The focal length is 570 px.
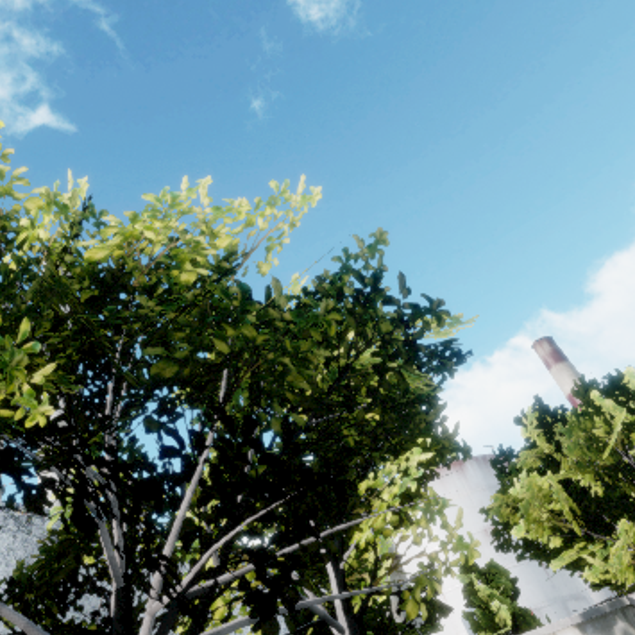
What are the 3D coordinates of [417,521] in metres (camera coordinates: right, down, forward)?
(1.79, 3.82, 12.07)

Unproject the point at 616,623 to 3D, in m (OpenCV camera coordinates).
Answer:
(6.93, 7.14, 16.03)

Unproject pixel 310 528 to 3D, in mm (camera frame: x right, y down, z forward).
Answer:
(-130, 1978, 5859)

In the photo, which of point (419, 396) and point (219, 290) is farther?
point (419, 396)

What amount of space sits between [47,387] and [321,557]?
11.5 feet

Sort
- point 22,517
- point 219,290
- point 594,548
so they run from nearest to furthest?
point 219,290
point 22,517
point 594,548

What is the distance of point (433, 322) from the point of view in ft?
25.0

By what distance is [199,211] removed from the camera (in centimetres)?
501

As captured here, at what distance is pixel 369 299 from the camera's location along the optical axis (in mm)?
6983

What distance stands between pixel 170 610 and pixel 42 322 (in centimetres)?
334

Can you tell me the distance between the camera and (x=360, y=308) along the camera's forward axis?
23.0 feet

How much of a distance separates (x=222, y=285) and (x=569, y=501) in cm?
1285

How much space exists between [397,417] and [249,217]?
6.72 meters

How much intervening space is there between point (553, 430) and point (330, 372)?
10.1 m

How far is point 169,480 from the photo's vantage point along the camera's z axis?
6043mm

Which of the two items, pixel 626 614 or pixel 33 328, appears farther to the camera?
pixel 626 614

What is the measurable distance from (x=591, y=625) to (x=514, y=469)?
17.9 feet

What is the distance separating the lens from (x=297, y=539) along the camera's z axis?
19.4ft

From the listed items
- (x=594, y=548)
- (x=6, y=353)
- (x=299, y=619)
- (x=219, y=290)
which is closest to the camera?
(x=6, y=353)

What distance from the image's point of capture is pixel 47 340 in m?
5.02

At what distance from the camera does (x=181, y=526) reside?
6.20 meters

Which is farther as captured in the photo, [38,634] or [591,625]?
[591,625]

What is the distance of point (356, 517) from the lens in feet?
22.6
